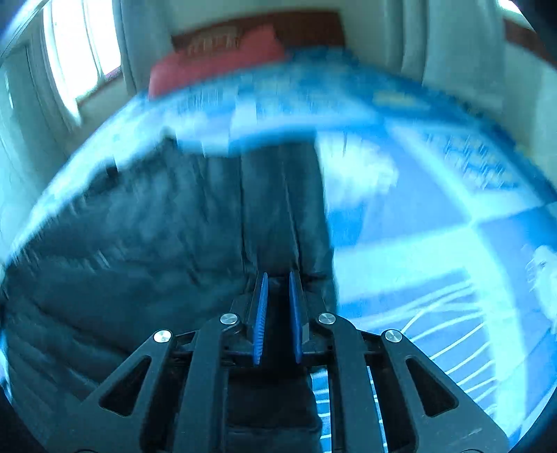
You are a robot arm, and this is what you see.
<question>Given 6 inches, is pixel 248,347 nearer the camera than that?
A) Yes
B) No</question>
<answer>A</answer>
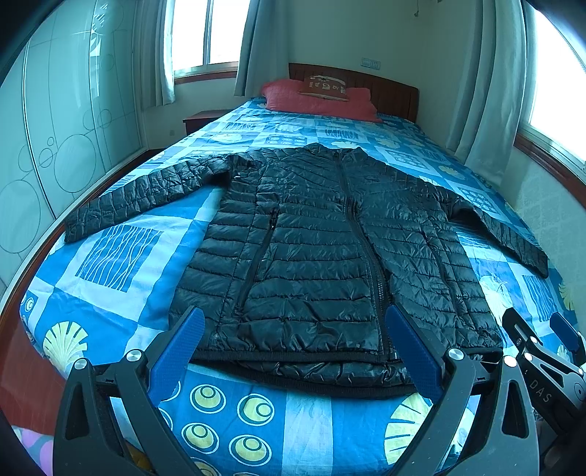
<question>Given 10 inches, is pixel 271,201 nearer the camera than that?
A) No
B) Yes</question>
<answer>A</answer>
